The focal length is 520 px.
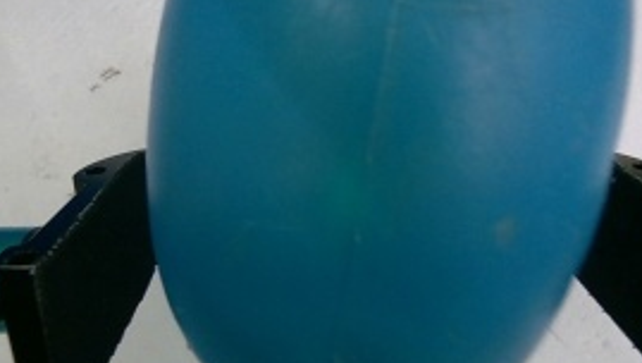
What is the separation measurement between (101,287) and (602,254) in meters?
0.08

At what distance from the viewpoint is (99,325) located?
0.08 meters

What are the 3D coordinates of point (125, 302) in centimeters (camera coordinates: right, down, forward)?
(-3.3, 2.0, 8.7)

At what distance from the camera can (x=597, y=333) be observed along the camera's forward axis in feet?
0.65

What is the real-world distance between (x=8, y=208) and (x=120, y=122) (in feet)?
0.19

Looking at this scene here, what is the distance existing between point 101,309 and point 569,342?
0.580 ft

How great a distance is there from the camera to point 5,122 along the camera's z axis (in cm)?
22.8

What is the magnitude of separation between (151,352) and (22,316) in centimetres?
13.9

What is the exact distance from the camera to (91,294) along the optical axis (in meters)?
0.08

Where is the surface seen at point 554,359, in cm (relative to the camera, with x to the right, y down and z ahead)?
(8.5, 6.4, 19.5)

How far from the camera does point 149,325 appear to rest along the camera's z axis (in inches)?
7.75

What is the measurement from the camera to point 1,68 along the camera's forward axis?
23.9cm

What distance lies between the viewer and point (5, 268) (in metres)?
0.06

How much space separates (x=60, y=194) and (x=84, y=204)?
0.516 ft

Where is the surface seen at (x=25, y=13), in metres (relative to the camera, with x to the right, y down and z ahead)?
(-0.150, -0.085, 0.251)

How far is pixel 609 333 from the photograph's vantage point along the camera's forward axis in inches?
7.84

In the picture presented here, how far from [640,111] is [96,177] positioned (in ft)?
0.78

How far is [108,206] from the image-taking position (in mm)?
82
